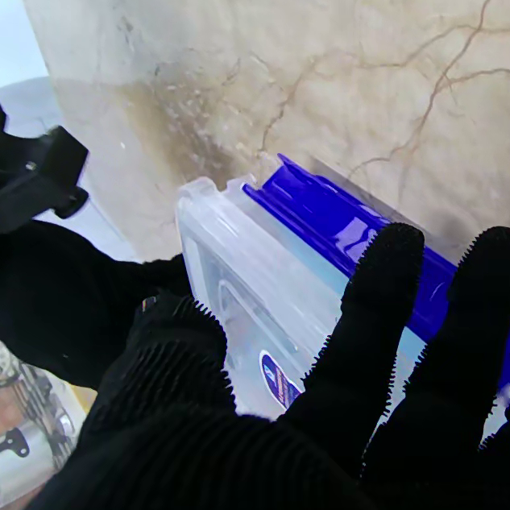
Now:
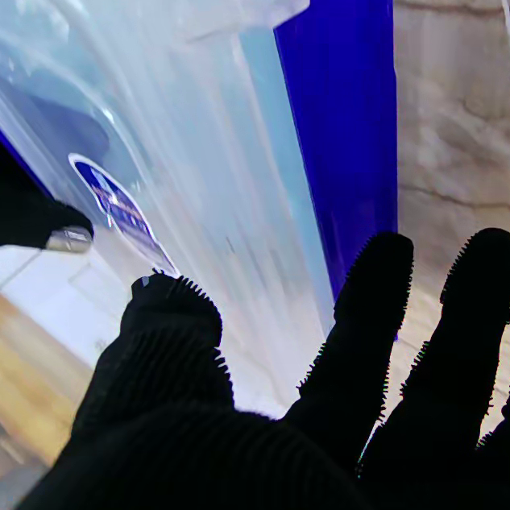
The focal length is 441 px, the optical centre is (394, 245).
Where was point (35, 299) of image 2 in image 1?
hidden
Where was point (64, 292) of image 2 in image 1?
hidden
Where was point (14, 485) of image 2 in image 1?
out of view
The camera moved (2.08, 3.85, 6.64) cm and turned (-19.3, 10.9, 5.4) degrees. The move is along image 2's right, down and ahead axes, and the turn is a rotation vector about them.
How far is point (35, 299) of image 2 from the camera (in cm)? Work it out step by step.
Same point in image 1: hidden, so can't triangulate
Depth by eye ≈ 46.7 cm
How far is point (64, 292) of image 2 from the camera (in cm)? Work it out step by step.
Same point in image 1: hidden, so can't triangulate
Depth by eye ≈ 47.4 cm
